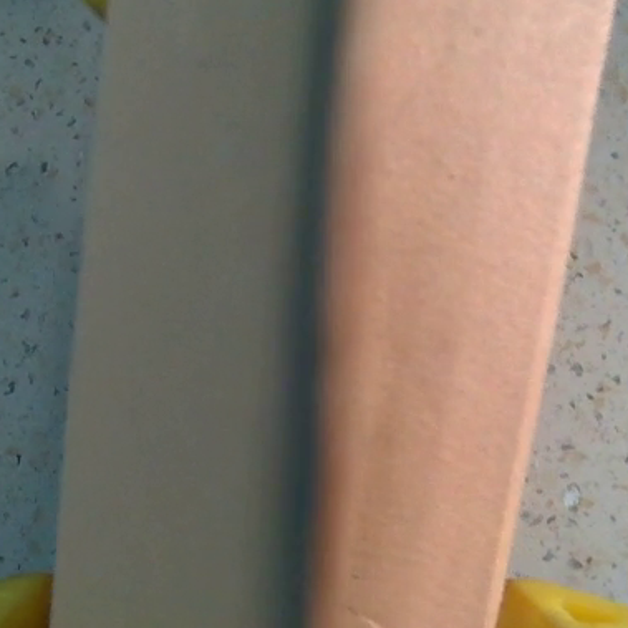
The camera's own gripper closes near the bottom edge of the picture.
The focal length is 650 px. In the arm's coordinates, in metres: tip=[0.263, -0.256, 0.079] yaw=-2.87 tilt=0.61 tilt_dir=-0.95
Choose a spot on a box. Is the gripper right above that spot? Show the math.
Box: pixel (318, 396)
Going straight down, the gripper lands at: (277, 613)
Gap right in the picture ≈ 0.012 m
Gap up in the picture ≈ 0.029 m
Picture right, in the arm's axes = (cos(yaw), sin(yaw)) = (cos(-2.87), sin(-2.87)) = (-0.963, -0.268)
Picture up, in the arm's axes = (-sin(yaw), cos(yaw)) = (0.268, -0.963)
Move = gap right × picture right + gap up × picture up = 0.012 × (-0.963, -0.268) + 0.029 × (0.268, -0.963) = (-0.004, -0.031) m
New position = tip + move = (0.263, -0.256) + (-0.004, -0.031) = (0.259, -0.287) m
Length of the move = √((-0.004)² + (-0.031)²) = 0.031 m
Lined up (within 0.02 m)? 0.031 ≥ 0.02, so no
